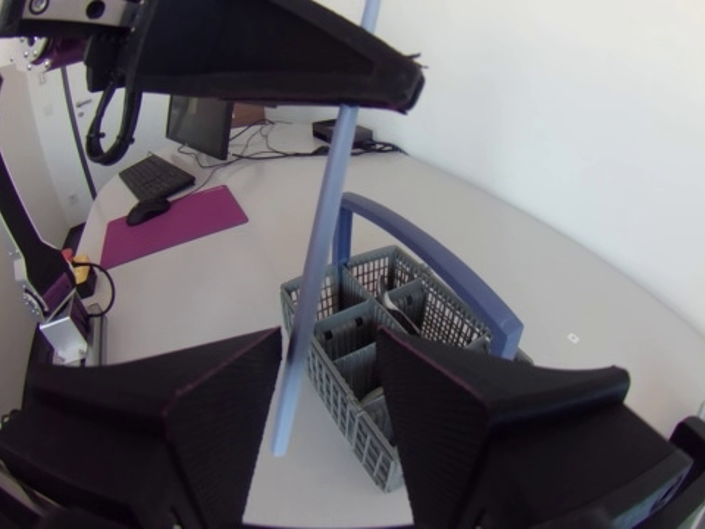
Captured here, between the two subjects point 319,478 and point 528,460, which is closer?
point 528,460

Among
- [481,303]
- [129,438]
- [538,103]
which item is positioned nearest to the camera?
[129,438]

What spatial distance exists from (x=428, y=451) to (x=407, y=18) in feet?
3.412

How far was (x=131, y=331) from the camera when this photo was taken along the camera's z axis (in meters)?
0.431

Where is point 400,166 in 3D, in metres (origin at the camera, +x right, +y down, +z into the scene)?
(0.140, -0.281, 0.932)

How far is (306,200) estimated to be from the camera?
766 mm

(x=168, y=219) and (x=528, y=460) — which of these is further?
(x=168, y=219)

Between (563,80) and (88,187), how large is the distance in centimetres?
306.4

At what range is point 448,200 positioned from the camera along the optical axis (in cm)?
75.7

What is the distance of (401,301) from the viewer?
14.02 inches

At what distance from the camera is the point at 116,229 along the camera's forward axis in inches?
26.70

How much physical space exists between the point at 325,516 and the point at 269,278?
1.243ft

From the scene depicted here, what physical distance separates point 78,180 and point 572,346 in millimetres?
3130

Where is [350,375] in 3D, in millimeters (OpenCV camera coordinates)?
(-1, 101, 292)

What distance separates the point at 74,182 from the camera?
198.7 centimetres

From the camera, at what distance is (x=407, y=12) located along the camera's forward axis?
759 millimetres

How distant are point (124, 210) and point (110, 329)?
0.492 m

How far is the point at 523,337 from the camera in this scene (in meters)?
0.425

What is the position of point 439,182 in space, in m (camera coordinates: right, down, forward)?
(0.231, -0.212, 0.840)

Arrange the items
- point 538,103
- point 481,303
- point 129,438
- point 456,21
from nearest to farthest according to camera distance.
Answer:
1. point 129,438
2. point 481,303
3. point 538,103
4. point 456,21

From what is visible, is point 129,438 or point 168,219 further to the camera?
point 168,219

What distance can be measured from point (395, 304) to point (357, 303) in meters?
0.041

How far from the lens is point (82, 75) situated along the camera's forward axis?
5.267ft
